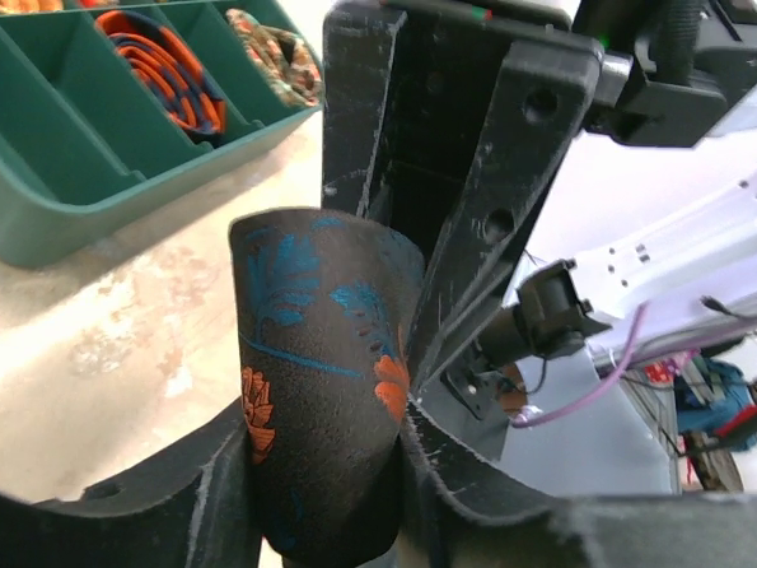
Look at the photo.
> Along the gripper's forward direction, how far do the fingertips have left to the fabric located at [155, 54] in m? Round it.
0.27 meters
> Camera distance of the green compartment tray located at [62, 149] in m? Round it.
0.27 meters
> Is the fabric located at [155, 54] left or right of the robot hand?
left
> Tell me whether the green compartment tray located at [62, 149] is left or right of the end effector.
left
